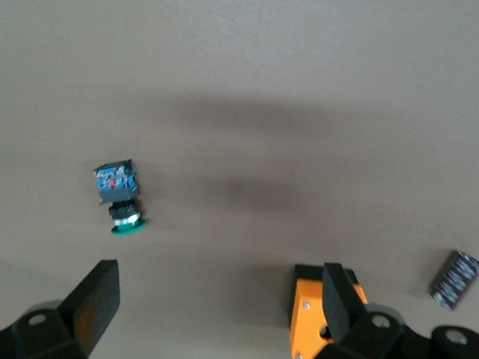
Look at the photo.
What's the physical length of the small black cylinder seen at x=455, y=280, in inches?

2.6 inches

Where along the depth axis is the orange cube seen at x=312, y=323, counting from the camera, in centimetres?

36.1 centimetres

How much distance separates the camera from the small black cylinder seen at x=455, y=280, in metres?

0.388 metres

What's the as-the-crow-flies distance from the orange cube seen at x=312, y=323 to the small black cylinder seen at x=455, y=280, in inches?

6.7 inches

